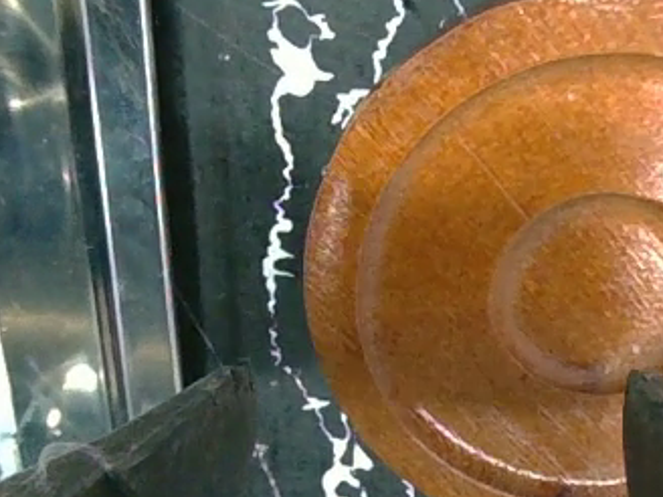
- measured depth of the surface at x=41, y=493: 9.6 cm
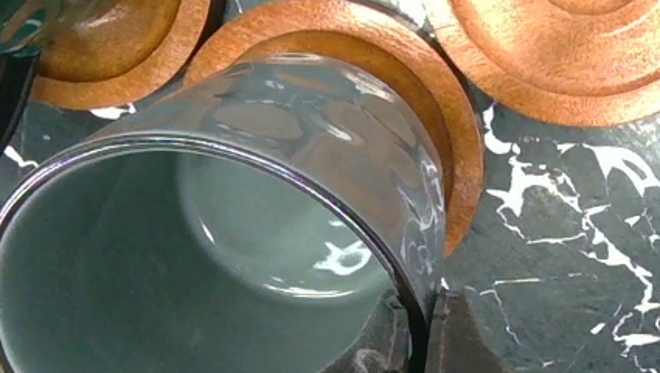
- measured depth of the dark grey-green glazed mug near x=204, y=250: 19.5 cm
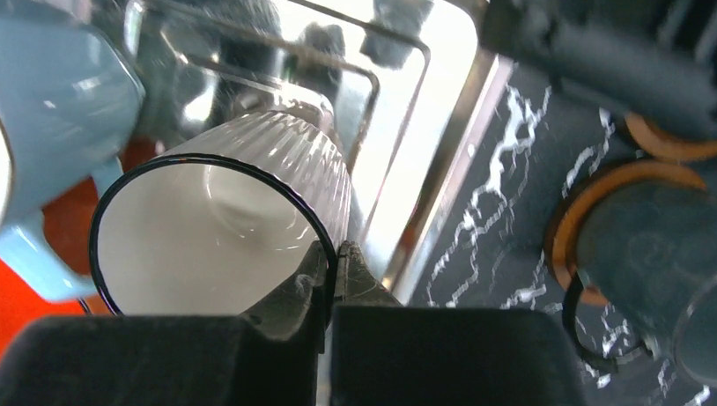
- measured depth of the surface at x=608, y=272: 22.2 cm
